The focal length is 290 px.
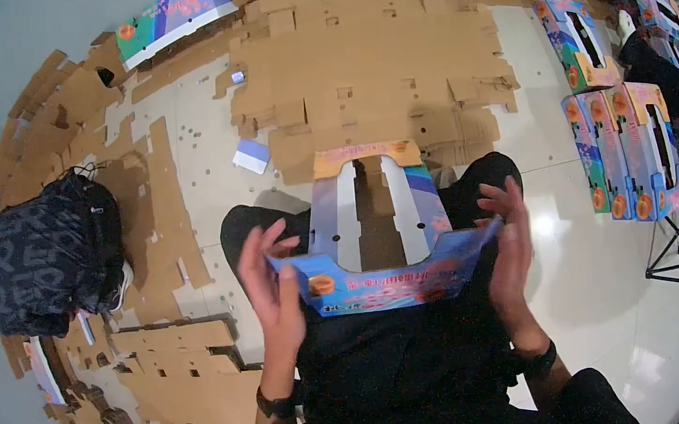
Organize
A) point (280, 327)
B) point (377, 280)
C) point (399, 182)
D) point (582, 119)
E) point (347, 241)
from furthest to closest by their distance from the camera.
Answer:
point (582, 119) > point (399, 182) > point (347, 241) > point (377, 280) > point (280, 327)

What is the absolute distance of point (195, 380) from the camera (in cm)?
77.7

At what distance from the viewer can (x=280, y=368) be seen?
32.8cm

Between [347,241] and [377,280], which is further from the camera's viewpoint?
[347,241]

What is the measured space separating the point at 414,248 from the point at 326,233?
6.21 inches

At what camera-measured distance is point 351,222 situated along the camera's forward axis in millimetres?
519

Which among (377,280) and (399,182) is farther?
(399,182)

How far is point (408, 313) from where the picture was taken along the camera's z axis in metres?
0.449

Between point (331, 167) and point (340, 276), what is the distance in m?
0.333

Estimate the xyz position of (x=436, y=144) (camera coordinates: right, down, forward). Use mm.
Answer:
(255, -180, 720)

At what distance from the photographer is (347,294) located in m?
0.401

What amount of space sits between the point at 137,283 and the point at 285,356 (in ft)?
2.724

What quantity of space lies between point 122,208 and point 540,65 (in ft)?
5.149

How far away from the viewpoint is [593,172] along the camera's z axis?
0.656 metres

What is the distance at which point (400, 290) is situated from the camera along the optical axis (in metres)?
0.401

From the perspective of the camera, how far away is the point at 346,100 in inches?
28.52

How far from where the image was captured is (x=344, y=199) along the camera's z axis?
0.568 meters

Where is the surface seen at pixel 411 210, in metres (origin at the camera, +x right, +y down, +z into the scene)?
(0.130, -0.003, 0.513)

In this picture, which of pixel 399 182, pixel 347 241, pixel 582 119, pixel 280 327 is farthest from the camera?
pixel 582 119

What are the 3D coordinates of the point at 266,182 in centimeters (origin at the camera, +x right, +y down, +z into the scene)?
(-21.0, -8.3, 80.4)

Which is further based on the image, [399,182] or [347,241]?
[399,182]

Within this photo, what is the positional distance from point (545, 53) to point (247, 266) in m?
1.125

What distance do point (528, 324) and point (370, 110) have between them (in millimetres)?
609
